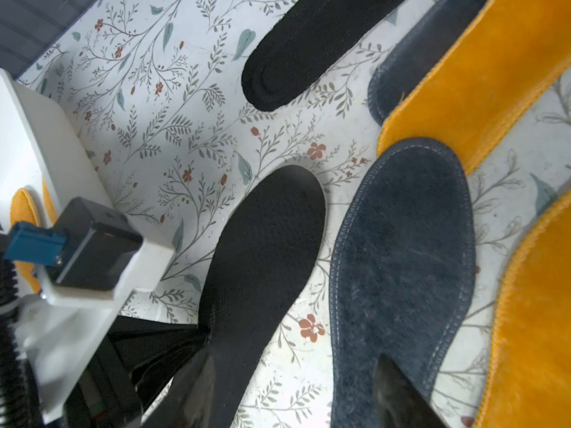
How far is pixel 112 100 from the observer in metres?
0.36

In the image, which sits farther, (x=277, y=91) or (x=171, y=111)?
(x=171, y=111)

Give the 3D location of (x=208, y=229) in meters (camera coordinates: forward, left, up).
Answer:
(0.257, 0.072, -0.014)

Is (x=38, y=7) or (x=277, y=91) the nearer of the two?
(x=277, y=91)

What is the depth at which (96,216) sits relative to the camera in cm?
11.5

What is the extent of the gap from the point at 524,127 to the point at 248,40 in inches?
9.21

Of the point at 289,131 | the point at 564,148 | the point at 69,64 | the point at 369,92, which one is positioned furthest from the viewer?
the point at 69,64

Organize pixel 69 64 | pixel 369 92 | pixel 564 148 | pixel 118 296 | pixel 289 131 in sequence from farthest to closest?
pixel 69 64 → pixel 289 131 → pixel 369 92 → pixel 564 148 → pixel 118 296

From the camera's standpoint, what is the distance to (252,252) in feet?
0.66

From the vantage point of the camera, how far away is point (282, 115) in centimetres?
23.5

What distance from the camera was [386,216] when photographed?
0.17 m

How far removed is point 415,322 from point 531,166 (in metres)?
0.11

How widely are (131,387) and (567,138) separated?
10.54 inches

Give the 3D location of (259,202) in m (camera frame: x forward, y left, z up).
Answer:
(0.205, 0.019, 0.008)

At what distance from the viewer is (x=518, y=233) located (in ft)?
0.49

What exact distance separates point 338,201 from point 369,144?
0.146ft

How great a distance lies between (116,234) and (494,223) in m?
0.20

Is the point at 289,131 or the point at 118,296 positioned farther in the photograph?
the point at 289,131

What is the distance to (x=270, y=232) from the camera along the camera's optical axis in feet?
0.65

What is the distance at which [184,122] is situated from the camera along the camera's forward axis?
0.948ft

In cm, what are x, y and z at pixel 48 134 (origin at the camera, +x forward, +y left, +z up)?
(30.6, 25.8, 8.1)

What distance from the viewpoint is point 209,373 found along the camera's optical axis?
0.10 metres

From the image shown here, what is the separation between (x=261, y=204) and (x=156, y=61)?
240 mm
